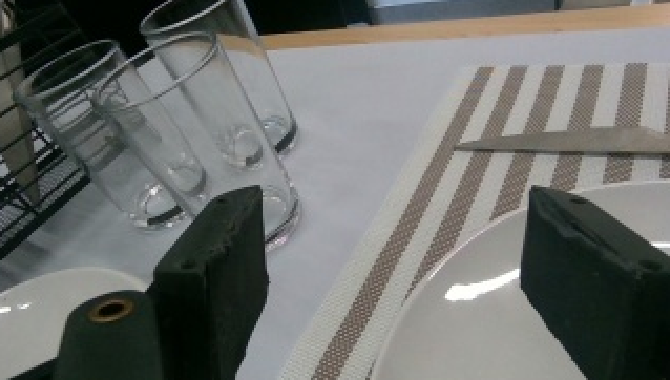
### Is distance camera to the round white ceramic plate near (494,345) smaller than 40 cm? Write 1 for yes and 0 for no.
1

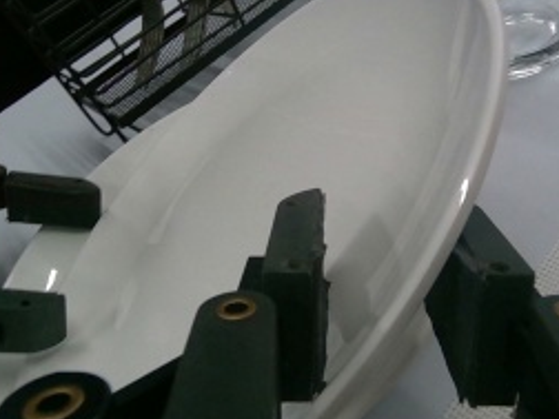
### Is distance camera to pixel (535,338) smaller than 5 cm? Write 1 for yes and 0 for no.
0

